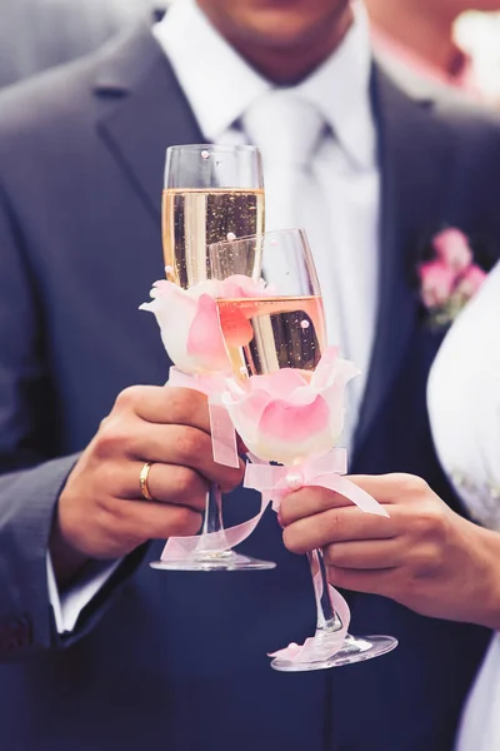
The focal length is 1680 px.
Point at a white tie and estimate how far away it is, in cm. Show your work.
Location: (295, 184)
Edge pixels: (273, 91), (335, 342)
Apparent size = sqrt((335 - 273)**2 + (342 - 91)**2) = 259 px
True size ~ 18.4 cm
Depth = focal length * true size / apparent size = 1680 * 18.4 / 259 = 119.4 cm
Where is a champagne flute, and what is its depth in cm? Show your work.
Location: (289, 349)
Edge pixels: (259, 237), (338, 665)
Apparent size = sqrt((338 - 259)**2 + (665 - 237)**2) = 435 px
True size ~ 21.4 cm
Depth = focal length * true size / apparent size = 1680 * 21.4 / 435 = 82.6 cm
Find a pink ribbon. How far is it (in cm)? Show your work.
Location: (345, 488)
Edge pixels: (310, 458), (320, 661)
Apparent size = sqrt((320 - 310)**2 + (661 - 458)**2) = 203 px
True size ~ 10.2 cm
Depth = focal length * true size / apparent size = 1680 * 10.2 / 203 = 84.4 cm
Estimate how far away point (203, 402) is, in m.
0.897
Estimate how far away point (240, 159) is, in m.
0.913
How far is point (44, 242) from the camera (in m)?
1.132
